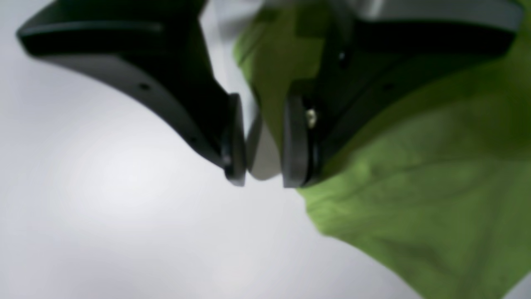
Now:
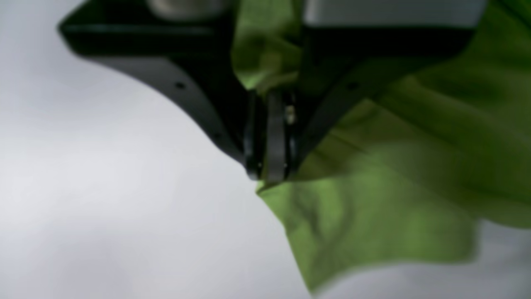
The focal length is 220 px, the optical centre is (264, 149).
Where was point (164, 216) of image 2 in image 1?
[247, 195]
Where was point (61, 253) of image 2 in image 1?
[139, 250]
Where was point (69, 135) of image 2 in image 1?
[120, 113]
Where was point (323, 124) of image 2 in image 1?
on the gripper
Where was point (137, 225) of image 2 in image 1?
[218, 208]
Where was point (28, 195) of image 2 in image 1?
[89, 190]
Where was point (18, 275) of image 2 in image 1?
[92, 284]
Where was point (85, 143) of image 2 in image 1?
[141, 119]
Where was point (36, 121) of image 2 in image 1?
[79, 102]
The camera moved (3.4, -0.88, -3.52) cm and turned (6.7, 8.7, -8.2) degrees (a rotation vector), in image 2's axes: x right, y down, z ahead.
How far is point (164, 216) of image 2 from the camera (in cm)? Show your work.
In image 1: (247, 195)
Lens distortion: small
Without the rotation = (247, 195) rotated by (-6.7, -8.7, 8.2) degrees = (203, 219)
Shift in x = 203 − 164 = 39 px
Pixels from centre = 203 − 264 = -61 px
Depth = (focal length × move right − pixels from centre × move ahead) / shift = (220 × 3.4 − (-61) × (-3.52)) / 39 = (748 − 214.72) / 39 = 533.28 / 39 = 13.7 cm
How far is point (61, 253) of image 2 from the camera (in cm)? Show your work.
In image 1: (139, 250)
Lens distortion: small
Without the rotation = (139, 250) rotated by (-6.7, -8.7, 8.2) degrees = (62, 272)
Shift in y = 272 − 253 = 19 px
Pixels from centre = 272 − 149 = 123 px
Depth = (focal length × move down − pixels from centre × move ahead) / shift = (220 × (-0.88) − 123 × (-3.52)) / 19 = (-193.6 − (-432.96)) / 19 = 239.36 / 19 = 12.6 cm
